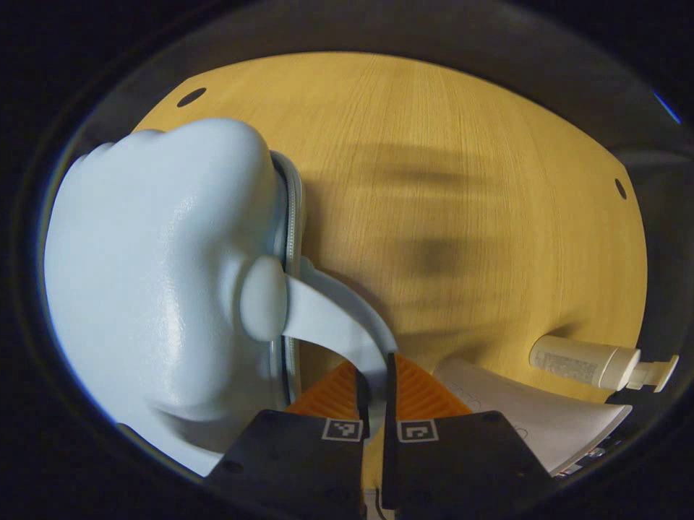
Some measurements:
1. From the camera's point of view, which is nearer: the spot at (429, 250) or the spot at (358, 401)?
spot at (358, 401)
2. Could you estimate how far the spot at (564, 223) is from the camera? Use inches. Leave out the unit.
7.3
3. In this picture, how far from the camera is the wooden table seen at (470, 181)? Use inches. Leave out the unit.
7.6
